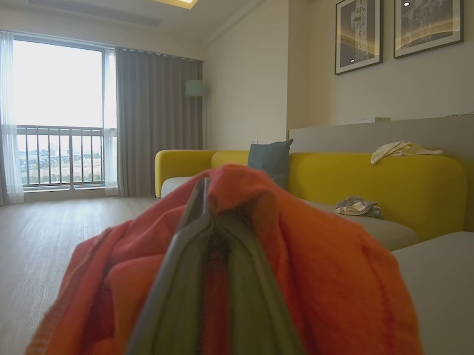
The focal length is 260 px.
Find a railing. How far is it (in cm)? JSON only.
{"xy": [61, 150], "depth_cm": 335.0}
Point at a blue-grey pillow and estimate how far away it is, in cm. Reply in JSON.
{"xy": [268, 156], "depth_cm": 206.6}
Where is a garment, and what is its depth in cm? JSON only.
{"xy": [404, 148], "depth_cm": 133.8}
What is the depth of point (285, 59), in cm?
255.0
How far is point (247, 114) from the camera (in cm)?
316.6
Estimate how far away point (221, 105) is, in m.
3.73
